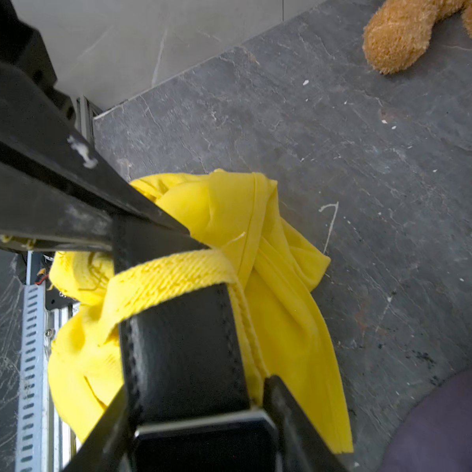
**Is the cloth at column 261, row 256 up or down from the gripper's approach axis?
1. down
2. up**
1

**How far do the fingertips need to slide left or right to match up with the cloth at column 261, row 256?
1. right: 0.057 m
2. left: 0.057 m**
1

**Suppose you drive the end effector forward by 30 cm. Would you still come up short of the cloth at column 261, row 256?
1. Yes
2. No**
2

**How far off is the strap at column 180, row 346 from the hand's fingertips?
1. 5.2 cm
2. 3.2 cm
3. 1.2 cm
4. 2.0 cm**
2

